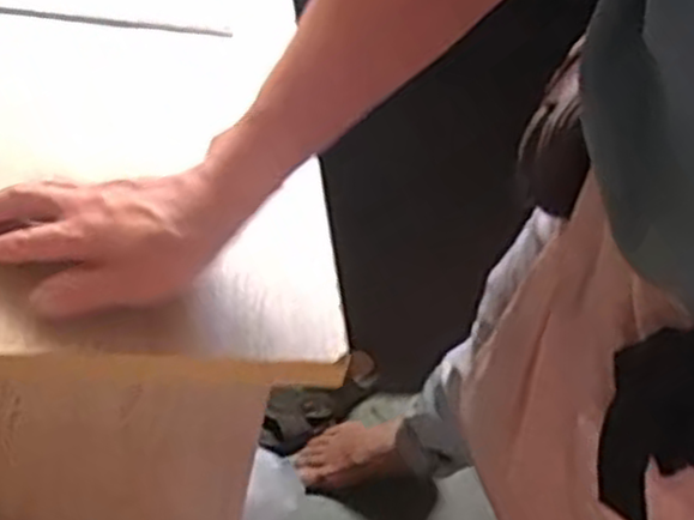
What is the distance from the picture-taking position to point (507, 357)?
685 millimetres

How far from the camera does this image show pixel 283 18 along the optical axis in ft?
3.431

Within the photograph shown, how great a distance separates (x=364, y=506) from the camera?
125.1cm

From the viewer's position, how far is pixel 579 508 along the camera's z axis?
618 millimetres

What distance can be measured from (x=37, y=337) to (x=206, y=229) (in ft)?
0.367

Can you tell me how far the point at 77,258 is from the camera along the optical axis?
0.490 m

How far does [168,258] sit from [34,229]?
0.083m

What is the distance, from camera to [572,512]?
2.044 feet

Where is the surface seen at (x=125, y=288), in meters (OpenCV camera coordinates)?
(-0.123, 0.016, 0.485)

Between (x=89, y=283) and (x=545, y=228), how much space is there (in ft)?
1.036

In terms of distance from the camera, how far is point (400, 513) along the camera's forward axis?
125.4 centimetres

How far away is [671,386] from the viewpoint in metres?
0.456

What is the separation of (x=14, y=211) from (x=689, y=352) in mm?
359

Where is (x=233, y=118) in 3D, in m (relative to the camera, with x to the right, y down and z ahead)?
(-0.139, -0.172, 1.075)

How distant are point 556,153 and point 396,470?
32.14 inches

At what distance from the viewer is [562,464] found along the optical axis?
622 millimetres

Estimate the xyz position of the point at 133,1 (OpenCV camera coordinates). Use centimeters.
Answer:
(-22.0, -26.8, 89.6)
